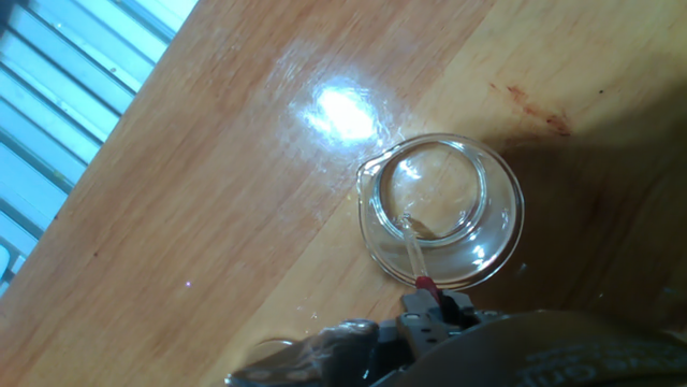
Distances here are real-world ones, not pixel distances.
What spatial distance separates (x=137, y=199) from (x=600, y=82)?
1.095ft

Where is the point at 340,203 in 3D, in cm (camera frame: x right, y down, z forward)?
(-0.7, 0.5, 34.7)

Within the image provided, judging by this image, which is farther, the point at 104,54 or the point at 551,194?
the point at 104,54

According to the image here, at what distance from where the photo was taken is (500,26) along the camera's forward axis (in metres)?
0.323

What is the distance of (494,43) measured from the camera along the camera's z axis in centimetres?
32.5

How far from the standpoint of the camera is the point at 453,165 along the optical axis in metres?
0.331

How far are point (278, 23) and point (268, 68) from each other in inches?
1.22

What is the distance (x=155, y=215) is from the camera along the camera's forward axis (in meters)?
0.362

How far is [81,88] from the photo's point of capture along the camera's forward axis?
1.180 feet

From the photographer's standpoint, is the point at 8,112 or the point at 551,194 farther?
the point at 8,112

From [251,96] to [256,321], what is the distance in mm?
166

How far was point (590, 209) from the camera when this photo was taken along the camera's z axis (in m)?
0.331

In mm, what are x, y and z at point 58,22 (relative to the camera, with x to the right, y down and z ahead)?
(-213, -127, 355)

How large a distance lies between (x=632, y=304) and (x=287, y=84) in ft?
0.929

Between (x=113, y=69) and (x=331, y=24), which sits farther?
(x=113, y=69)

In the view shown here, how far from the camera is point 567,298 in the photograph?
339 millimetres

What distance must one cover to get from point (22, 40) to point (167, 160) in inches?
5.56

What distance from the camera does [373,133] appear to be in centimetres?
33.9

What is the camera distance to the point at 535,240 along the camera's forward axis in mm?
337

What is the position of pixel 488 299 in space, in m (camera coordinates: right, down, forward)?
(0.098, 0.072, 0.344)

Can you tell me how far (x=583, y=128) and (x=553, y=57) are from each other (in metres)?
0.051
